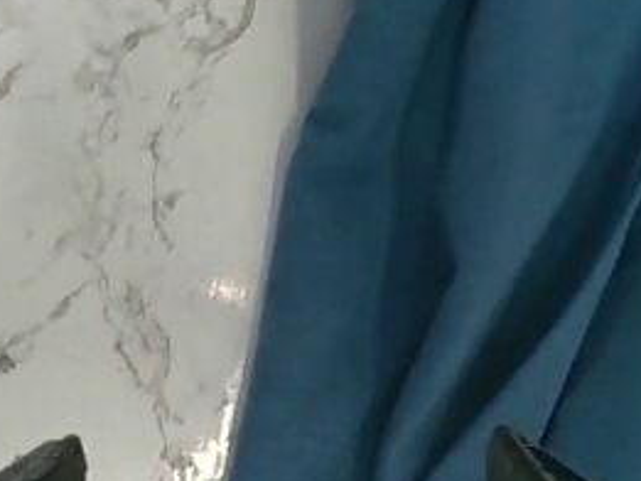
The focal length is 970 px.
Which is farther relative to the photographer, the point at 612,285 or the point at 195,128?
the point at 612,285

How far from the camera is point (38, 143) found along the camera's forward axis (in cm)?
19.3

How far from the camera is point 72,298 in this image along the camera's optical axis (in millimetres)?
197

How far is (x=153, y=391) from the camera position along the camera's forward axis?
0.204 m

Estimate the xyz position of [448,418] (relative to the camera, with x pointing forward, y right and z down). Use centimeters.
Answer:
(21.1, 2.8, 4.0)

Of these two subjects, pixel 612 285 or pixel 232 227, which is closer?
pixel 232 227

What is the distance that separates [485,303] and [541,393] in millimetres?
26

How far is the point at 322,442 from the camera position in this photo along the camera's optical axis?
0.211m

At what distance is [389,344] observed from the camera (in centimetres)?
21.3

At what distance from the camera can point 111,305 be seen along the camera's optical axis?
20.0cm

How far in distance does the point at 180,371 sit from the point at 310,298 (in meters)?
0.032

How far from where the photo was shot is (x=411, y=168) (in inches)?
8.31

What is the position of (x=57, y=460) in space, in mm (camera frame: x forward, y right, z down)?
(130, -36, 30)

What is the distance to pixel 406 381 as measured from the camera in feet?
0.691

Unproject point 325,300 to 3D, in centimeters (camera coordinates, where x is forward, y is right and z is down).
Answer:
(21.0, 0.1, 1.3)

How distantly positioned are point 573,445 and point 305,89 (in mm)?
104

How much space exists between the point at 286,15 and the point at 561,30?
60 millimetres

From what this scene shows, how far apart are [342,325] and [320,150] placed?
0.038 metres

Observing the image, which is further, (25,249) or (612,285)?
(612,285)

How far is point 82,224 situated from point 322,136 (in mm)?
54

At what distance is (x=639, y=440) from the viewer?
22.9cm
